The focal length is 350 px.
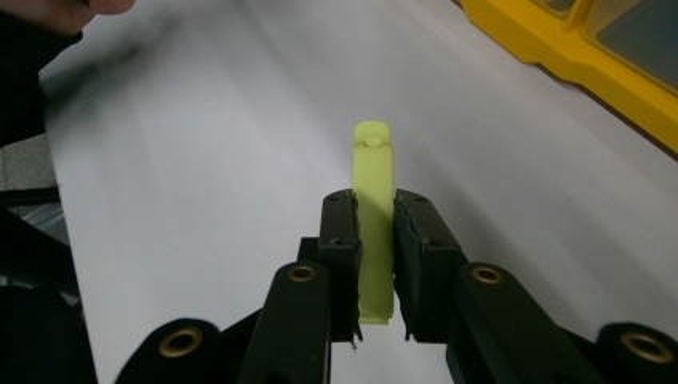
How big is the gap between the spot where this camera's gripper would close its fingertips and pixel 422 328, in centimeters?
4.6

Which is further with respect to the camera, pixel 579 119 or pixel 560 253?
pixel 579 119

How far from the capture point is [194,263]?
20.7 centimetres

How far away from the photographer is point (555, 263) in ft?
0.518

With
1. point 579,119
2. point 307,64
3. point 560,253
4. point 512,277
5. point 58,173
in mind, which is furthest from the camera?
point 58,173

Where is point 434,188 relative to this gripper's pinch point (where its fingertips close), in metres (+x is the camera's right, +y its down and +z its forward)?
(0.042, -0.009, 0.074)

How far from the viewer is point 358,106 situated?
220 mm

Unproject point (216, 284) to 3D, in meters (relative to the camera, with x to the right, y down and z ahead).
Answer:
(-0.070, 0.053, 0.198)

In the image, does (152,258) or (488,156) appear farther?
(152,258)

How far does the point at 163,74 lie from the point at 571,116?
0.950 feet

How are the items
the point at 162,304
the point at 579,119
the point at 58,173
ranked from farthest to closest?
the point at 58,173
the point at 162,304
the point at 579,119

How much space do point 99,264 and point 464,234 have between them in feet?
0.743

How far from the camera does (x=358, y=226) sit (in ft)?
0.291

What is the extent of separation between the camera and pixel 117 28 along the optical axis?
326 mm

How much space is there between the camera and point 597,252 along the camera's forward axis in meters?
0.155

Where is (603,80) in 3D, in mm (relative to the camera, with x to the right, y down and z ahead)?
(126, -53, 164)

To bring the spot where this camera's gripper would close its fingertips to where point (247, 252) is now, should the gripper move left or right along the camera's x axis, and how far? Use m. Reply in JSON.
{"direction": "left", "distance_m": 0.062}

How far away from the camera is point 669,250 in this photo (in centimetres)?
14.8

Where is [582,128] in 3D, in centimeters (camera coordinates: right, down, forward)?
(12.6, -3.2, 17.8)

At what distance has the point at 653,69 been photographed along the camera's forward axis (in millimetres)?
150

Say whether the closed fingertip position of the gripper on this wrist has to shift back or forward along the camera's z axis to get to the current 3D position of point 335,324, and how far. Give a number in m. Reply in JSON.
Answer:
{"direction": "back", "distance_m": 0.039}

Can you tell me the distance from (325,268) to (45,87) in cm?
38.4

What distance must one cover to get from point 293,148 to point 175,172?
8.7 cm

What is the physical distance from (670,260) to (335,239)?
0.160 m

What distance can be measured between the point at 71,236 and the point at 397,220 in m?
0.256

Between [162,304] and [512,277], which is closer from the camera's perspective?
[512,277]

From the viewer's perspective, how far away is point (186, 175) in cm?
23.5
